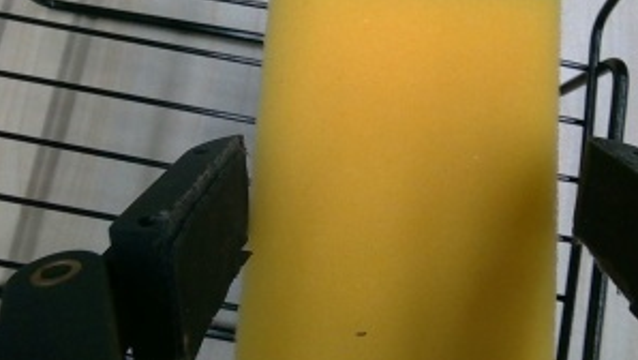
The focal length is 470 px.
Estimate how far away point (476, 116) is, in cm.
11.1
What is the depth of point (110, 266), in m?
0.06
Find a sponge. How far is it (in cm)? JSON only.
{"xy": [405, 178], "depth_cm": 10.9}
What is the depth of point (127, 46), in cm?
17.0
